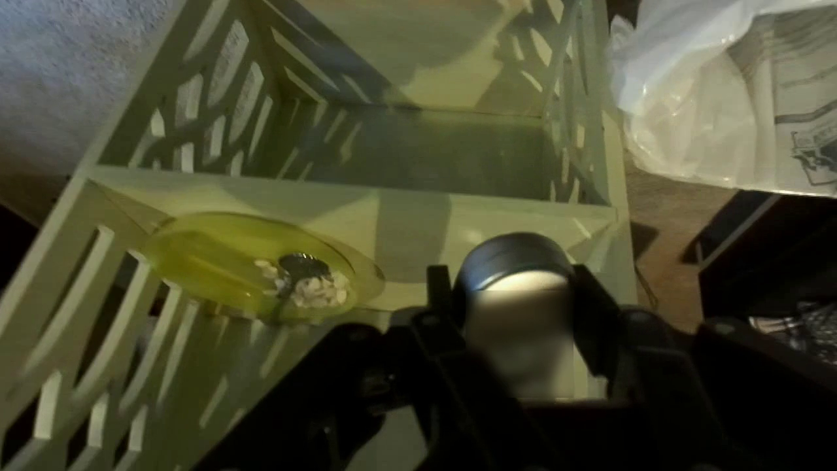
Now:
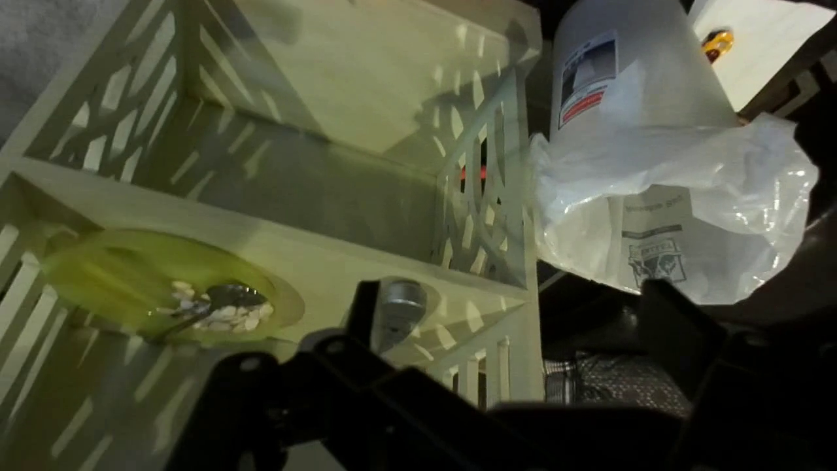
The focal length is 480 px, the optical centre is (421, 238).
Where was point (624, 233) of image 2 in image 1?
[779, 117]
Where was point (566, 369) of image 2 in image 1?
[789, 326]
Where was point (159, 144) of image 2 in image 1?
[264, 148]
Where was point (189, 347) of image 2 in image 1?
[302, 325]
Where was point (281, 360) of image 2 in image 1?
[382, 330]
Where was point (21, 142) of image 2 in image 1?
[95, 154]
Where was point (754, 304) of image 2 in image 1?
out of view
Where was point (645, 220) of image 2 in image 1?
[815, 94]
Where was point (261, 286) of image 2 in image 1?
[324, 254]
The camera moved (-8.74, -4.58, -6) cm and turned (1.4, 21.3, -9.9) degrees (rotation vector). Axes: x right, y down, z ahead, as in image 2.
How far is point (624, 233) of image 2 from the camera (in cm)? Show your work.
Same point in image 1: (779, 117)
Lens distortion: small
Without the rotation = (779, 117) rotated by (-1.4, -21.3, 9.9) degrees = (564, 188)
Shift in x = 564 - 624 = -60 px
Pixels from centre = 564 - 421 = 143 px
Depth = (focal length · move right - pixels from centre · move ahead) / shift = (480 · (-8.74) - 143 · (-6)) / (-60) = (-4195.2 - (-858)) / (-60) = -3337.2 / (-60) = 55.6 cm
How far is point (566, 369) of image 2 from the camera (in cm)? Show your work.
Same point in image 1: (789, 326)
Lens distortion: small
Without the rotation = (789, 326) rotated by (-1.4, -21.3, 9.9) degrees = (545, 360)
Shift in x = 545 - 566 = -21 px
Pixels from centre = 545 - 421 = 124 px
Depth = (focal length · move right - pixels from centre · move ahead) / shift = (480 · (-8.74) - 124 · (-6)) / (-21) = (-4195.2 - (-744)) / (-21) = -3451.2 / (-21) = 164.3 cm
